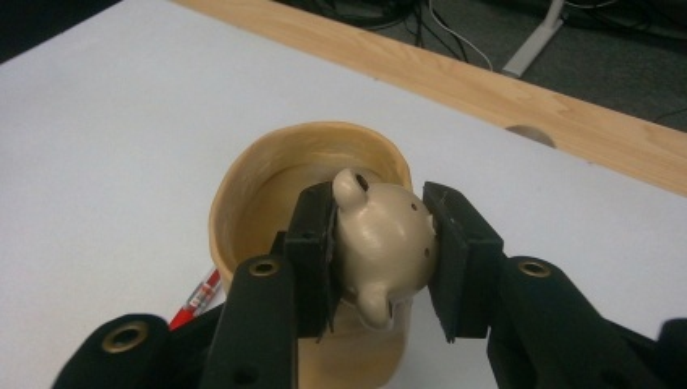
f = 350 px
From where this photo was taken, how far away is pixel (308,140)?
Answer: It's roughly 5.0in from the lens.
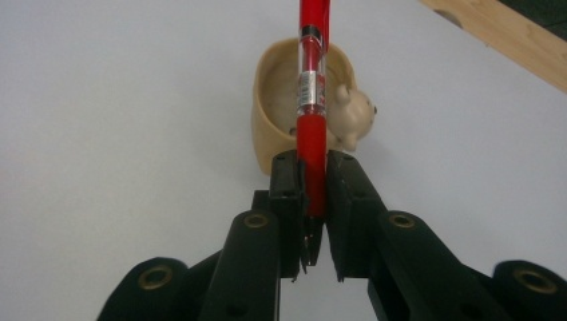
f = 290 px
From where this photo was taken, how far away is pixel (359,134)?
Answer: It's roughly 6.1in from the lens.
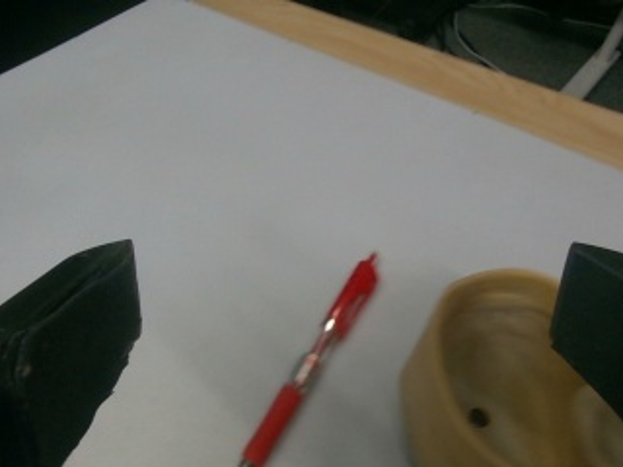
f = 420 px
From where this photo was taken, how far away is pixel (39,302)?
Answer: It's roughly 2.4in from the lens.
